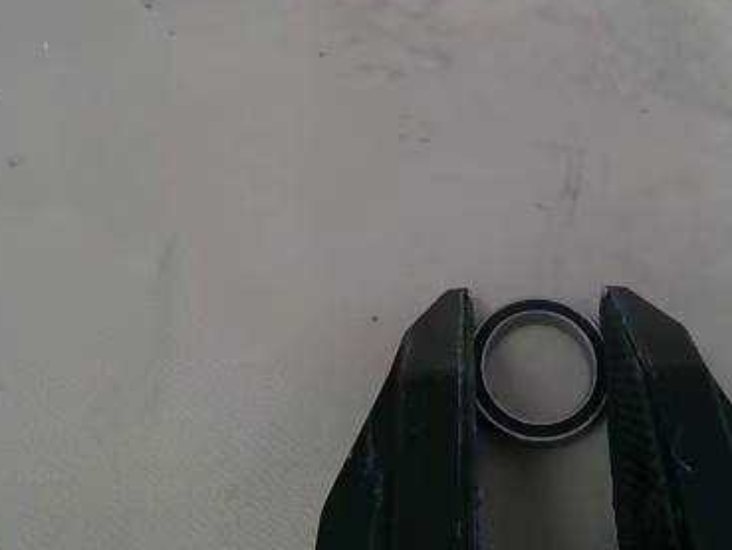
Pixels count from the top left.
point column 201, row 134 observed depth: 13.4 cm
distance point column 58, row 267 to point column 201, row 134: 3.1 cm
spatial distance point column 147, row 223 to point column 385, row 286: 4.1 cm
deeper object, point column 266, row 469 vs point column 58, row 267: point column 58, row 267
